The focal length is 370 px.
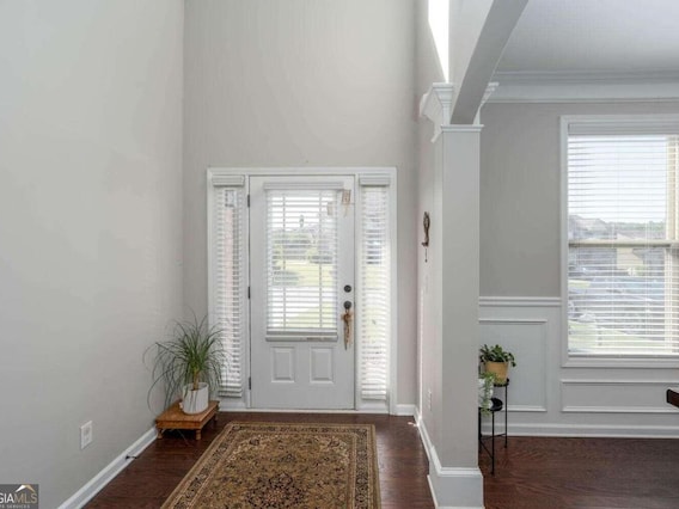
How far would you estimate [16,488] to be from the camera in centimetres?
177

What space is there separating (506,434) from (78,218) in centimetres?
311

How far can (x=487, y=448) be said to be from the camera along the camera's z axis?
2636mm

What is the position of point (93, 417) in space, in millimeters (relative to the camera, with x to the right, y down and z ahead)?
(-1470, 977, 2268)

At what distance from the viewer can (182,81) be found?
3307 mm

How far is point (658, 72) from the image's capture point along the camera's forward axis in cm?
277

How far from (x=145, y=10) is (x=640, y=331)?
452cm

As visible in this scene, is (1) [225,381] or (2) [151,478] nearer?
(2) [151,478]

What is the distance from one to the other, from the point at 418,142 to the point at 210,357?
8.47 ft

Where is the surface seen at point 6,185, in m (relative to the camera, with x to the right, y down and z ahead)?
(-1.50, -0.31, 1.71)

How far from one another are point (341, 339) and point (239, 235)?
128cm

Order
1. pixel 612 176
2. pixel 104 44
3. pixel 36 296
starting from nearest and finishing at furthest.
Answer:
pixel 36 296 → pixel 104 44 → pixel 612 176

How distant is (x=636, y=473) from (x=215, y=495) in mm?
2660

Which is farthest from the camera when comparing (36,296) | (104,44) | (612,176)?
(612,176)

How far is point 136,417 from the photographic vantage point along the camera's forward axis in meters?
2.70

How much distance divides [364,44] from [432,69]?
39.5 inches

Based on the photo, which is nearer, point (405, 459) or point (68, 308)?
point (68, 308)

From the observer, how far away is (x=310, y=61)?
10.7 feet

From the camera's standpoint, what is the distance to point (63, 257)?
2.04m

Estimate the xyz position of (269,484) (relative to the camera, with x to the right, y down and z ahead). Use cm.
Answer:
(-42, 137, 224)

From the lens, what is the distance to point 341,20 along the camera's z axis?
3.25 metres

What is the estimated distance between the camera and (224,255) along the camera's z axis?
335 cm

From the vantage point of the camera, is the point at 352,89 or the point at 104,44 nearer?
the point at 104,44
